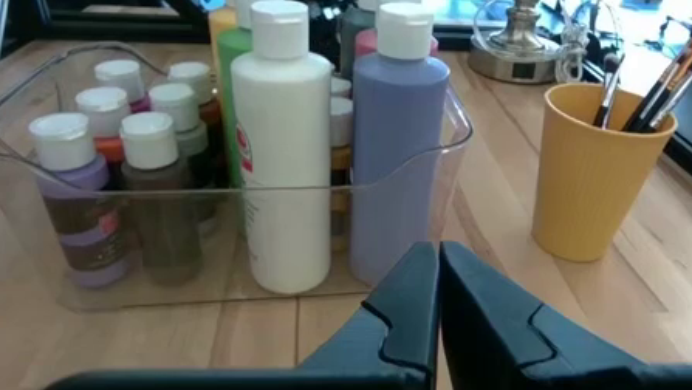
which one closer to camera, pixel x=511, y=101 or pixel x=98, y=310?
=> pixel x=98, y=310
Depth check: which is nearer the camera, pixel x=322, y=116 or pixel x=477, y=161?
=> pixel x=322, y=116
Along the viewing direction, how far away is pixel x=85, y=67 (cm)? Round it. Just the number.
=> 36
